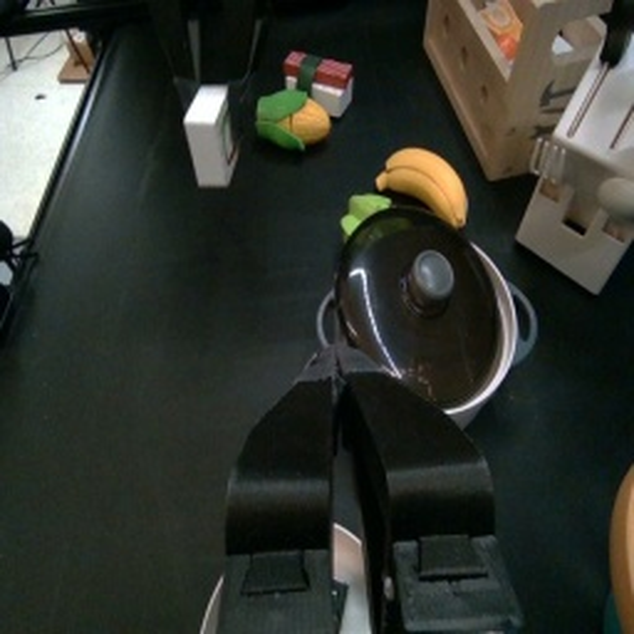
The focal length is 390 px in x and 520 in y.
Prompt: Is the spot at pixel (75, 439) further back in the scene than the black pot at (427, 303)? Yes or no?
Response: yes

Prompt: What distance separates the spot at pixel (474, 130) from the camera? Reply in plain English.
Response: The camera is 17.0 inches from the spot at pixel (474, 130).

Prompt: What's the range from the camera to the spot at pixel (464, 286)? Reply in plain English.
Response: Roughly 10.6 inches.

